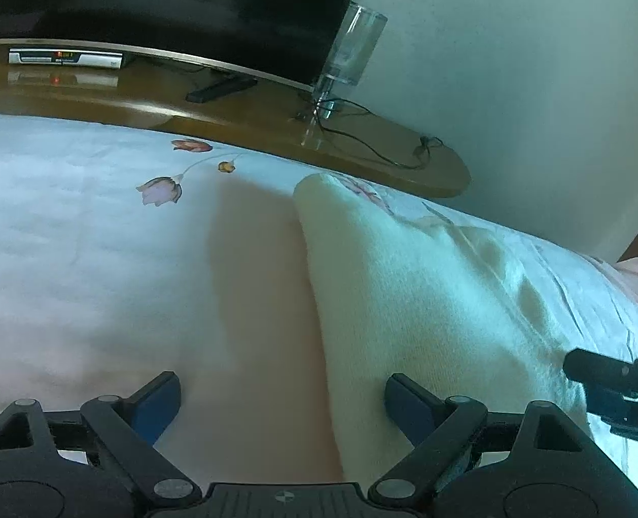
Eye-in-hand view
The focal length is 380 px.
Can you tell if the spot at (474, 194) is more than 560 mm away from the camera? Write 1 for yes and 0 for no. 1
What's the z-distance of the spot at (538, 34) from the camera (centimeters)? 85.3 cm
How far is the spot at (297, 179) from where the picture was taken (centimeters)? 31.6 cm
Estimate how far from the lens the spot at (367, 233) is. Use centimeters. 20.4 cm
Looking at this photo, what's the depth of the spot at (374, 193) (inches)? 14.1 in
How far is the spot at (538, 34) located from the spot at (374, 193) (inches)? 40.2 in
